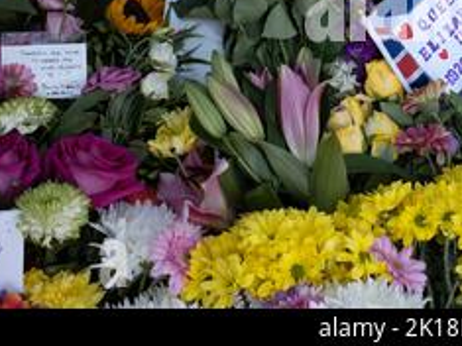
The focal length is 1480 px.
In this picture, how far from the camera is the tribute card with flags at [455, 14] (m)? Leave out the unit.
1.65
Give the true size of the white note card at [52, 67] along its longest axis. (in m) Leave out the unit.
0.10
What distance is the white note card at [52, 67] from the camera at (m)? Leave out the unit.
1.62
